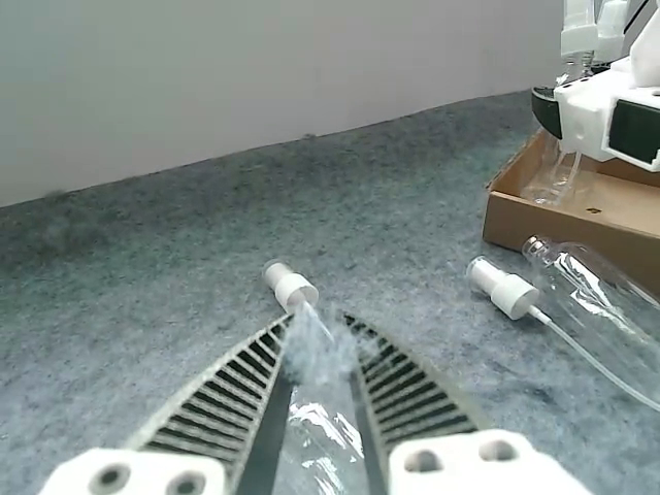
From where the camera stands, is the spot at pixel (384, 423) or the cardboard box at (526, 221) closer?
The nearer one is the spot at pixel (384, 423).
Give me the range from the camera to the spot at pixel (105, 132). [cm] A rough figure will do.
42 cm or so.
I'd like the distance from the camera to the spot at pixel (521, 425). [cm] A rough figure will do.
It's 22 cm away.
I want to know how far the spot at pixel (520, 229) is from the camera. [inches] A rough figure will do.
It's about 12 in away.
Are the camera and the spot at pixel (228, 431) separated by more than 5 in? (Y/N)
N
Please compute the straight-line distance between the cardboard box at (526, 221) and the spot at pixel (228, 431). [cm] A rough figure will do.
Looks like 27 cm.
